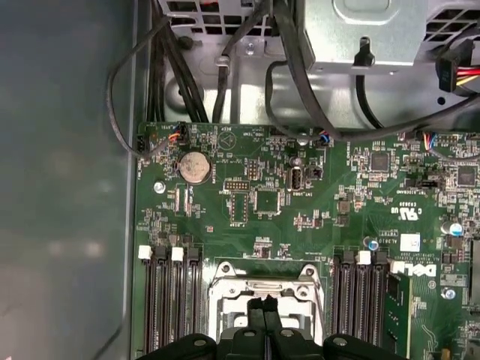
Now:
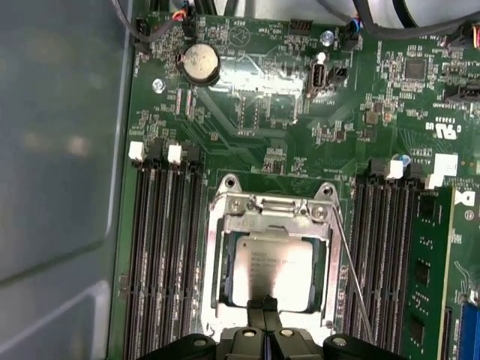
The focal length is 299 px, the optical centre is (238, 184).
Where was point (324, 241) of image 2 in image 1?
[308, 317]
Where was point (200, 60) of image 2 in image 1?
[194, 166]
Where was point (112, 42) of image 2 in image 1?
[118, 162]
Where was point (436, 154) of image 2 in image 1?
[402, 234]
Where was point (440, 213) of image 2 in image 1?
[402, 297]
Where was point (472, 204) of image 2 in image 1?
[434, 275]
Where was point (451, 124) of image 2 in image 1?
[412, 208]
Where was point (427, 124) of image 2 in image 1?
[393, 208]
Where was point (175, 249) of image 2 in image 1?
[182, 329]
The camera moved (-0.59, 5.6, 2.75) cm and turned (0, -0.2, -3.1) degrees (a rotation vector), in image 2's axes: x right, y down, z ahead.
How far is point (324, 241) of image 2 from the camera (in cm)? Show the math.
Same point in image 1: (308, 317)
Lens distortion: small
Without the rotation = (308, 317) rotated by (0, 0.2, 3.1) degrees = (302, 321)
Shift in y = 321 - 241 = 80 px
Pixels from centre = 321 - 184 = 137 px
Depth = (focal length * move down - pixels from centre * move ahead) / shift = (299 * 5.6 - 137 * 2.75) / 80 = (1674.4 - 376.75) / 80 = 1297.65 / 80 = 16.2 cm
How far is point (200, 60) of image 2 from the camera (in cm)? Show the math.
Same point in image 1: (194, 166)
Lens distortion: small
Without the rotation = (194, 166) rotated by (0, 0.2, 3.1) degrees = (196, 164)
Shift in y = 164 - 60 = 104 px
Pixels from centre = 164 - 184 = -20 px
Depth = (focal length * move down - pixels from centre * move ahead) / shift = (299 * 5.6 - (-20) * 2.75) / 104 = (1674.4 - (-55)) / 104 = 1729.4 / 104 = 16.6 cm
